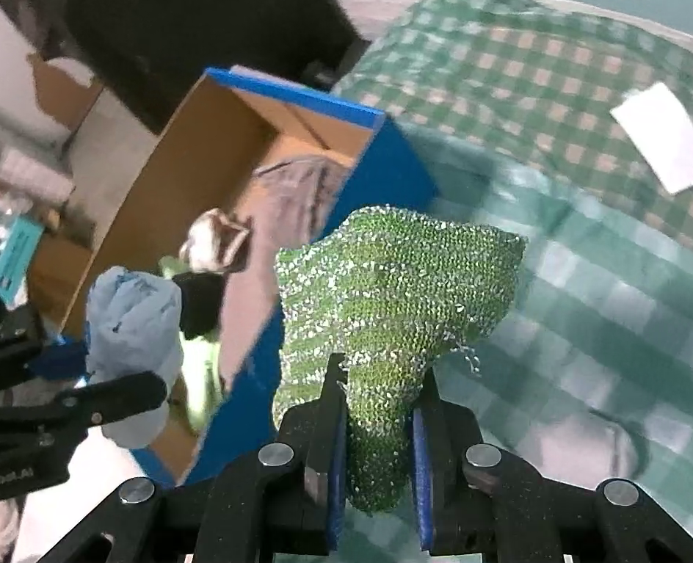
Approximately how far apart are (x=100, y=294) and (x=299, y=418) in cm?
14.5

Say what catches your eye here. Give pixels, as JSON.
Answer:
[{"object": "sparkly green mesh scrubber cloth", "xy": [397, 294]}]

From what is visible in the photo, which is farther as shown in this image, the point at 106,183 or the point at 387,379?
the point at 106,183

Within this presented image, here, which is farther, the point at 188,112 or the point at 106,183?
the point at 106,183

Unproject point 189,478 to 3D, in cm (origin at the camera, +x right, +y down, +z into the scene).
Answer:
(-10.8, 13.4, 27.3)

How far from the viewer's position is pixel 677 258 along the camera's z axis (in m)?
0.262

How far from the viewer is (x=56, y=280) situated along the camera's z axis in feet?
5.658

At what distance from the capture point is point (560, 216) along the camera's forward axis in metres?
0.311

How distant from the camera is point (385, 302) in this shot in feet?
0.365

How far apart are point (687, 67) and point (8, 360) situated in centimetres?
92.7

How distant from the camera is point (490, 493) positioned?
0.067 m

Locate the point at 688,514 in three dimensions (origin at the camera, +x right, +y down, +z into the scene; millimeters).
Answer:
(228, 166, 212)

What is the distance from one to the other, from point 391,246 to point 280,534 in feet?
0.246

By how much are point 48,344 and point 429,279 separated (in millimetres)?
207

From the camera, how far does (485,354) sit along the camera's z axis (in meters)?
0.314

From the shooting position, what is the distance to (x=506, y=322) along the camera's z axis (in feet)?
1.028

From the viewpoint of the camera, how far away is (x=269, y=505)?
0.232 ft

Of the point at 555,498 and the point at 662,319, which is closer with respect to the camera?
the point at 555,498
